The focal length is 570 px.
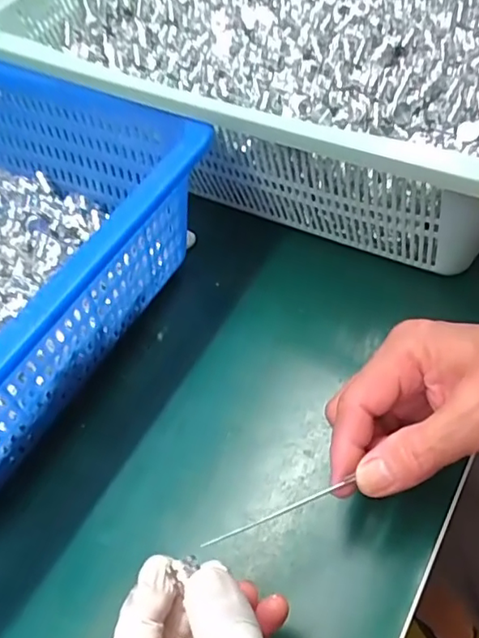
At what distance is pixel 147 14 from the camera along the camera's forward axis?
1.774ft

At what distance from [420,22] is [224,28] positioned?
17.4cm

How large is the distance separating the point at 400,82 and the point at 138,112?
175 mm

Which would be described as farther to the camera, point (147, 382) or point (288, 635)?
point (147, 382)

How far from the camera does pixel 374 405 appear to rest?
27.4 cm

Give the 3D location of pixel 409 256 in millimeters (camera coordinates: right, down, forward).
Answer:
(121, -43, 400)

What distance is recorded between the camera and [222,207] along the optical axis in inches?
18.89

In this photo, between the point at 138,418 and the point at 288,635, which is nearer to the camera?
the point at 288,635

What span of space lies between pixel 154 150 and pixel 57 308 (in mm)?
165

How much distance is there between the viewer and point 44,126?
462mm

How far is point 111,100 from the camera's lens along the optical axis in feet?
1.341

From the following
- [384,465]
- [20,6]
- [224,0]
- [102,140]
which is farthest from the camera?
[224,0]

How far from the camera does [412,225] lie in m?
0.366

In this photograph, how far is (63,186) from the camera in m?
0.489

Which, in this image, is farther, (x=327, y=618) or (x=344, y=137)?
(x=344, y=137)

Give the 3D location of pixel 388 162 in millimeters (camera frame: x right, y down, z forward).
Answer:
(81, -82, 310)

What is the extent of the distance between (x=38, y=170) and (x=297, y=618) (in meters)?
0.389

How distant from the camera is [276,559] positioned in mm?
297

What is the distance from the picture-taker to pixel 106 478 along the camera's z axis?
392 mm

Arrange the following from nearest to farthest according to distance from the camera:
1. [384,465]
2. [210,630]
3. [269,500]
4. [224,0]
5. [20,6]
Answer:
[210,630]
[384,465]
[269,500]
[20,6]
[224,0]

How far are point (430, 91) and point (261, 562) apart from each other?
0.321m

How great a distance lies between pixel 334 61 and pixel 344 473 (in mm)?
300

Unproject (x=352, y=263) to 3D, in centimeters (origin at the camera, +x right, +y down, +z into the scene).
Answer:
(8.6, -4.0, 43.4)
